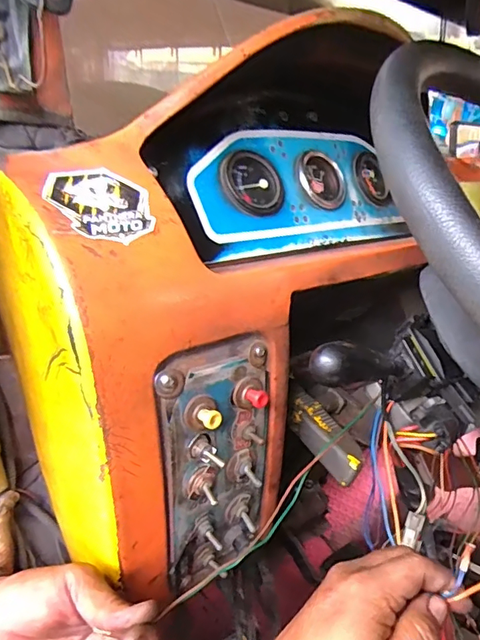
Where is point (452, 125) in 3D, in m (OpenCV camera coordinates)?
(0.297, -0.258, 0.690)

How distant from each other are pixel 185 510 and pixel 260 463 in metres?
0.075

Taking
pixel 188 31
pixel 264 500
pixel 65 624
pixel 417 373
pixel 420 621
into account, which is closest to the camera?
pixel 420 621

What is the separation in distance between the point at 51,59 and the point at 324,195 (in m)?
0.245

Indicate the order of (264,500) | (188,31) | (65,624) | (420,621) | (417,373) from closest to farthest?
(420,621)
(65,624)
(417,373)
(264,500)
(188,31)

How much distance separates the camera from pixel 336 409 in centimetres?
46.7

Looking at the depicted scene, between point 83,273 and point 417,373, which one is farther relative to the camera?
point 417,373

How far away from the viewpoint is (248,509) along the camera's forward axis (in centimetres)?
39.3

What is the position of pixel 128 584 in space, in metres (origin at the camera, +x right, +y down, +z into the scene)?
(-0.081, 0.197, 0.327)

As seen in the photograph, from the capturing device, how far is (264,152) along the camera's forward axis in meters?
0.441

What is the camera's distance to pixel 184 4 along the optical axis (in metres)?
1.131

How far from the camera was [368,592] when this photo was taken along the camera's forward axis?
0.254 metres

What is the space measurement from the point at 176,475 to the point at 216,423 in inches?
1.99

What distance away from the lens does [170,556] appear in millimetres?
348

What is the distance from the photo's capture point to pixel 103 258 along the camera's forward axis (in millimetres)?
283

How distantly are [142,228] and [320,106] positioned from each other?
290mm

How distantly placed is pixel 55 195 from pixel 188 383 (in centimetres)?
13.6

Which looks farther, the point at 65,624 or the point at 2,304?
the point at 2,304

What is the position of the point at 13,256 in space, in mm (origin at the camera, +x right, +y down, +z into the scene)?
(-136, -33, 309)

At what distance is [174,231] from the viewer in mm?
320

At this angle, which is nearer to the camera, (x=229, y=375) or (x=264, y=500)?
(x=229, y=375)

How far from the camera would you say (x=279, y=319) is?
35.9 centimetres

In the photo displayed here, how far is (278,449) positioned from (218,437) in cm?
7.2
